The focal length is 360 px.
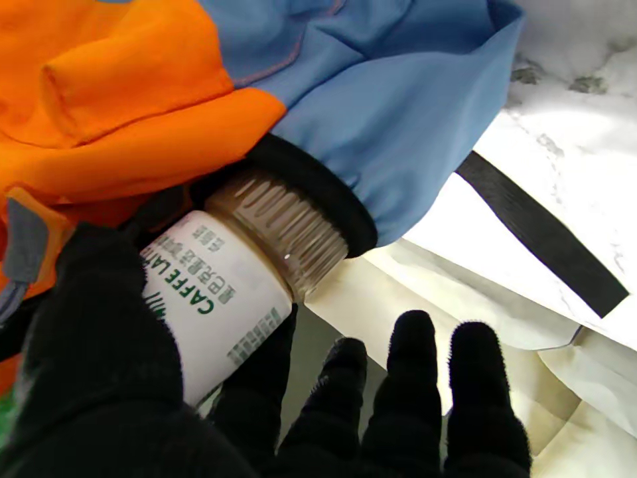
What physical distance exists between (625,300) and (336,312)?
17.77 inches

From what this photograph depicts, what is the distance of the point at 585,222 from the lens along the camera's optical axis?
8.90 inches

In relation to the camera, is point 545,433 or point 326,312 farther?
point 326,312

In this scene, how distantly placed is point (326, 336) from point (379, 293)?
0.403 feet

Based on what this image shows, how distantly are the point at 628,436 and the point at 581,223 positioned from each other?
0.437 m

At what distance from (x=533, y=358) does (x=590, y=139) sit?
0.478 meters

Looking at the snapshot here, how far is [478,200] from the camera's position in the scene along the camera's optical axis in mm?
280

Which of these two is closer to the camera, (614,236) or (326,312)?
(614,236)

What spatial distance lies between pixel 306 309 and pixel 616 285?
49.7 centimetres

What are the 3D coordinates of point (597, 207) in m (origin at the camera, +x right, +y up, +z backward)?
(0.155, 0.017, -0.209)

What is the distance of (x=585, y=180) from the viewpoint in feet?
0.647

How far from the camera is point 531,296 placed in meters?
0.370

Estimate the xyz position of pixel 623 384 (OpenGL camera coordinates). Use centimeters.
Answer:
(41.1, -19.7, -49.4)

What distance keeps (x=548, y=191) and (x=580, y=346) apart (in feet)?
1.411

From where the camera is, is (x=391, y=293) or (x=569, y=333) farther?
(x=391, y=293)

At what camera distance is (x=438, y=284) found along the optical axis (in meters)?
0.625

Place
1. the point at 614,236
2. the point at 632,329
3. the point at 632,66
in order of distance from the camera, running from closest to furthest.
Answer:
the point at 632,66
the point at 614,236
the point at 632,329

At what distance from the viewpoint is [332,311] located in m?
0.672

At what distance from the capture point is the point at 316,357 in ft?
2.103

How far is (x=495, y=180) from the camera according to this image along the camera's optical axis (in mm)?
242

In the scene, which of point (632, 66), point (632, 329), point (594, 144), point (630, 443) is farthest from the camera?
point (630, 443)

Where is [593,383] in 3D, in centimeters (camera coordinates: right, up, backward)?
(37.8, -19.9, -50.3)

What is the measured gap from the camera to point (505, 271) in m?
0.358
